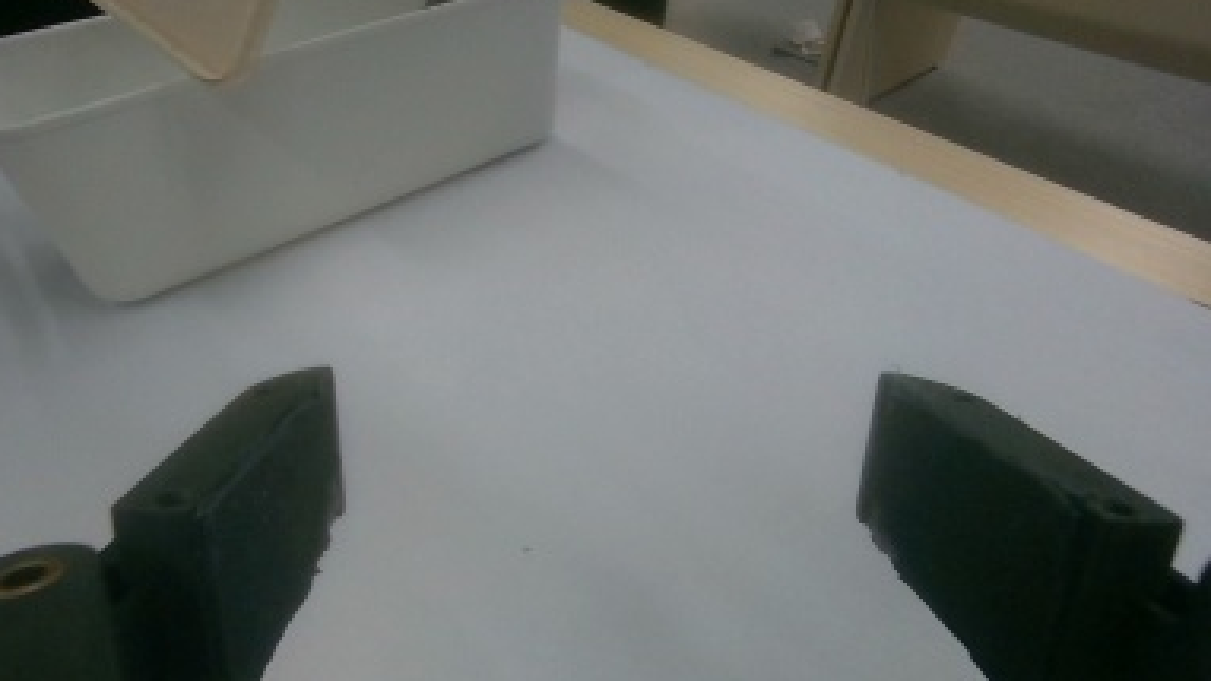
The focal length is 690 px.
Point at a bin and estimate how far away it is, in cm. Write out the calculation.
Pixel: (261, 140)
Edge pixels: (9, 181), (555, 66)
Size in pixels = √((555 - 9)² + (181 - 66)²) = 558 px
Physical size ≈ 25.8 cm
Distance = focal length · physical size / size in pixels = 690 · 25.8 / 558 = 31.9 cm
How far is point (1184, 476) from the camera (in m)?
0.237
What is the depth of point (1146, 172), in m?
1.640
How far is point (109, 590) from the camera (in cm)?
6.5
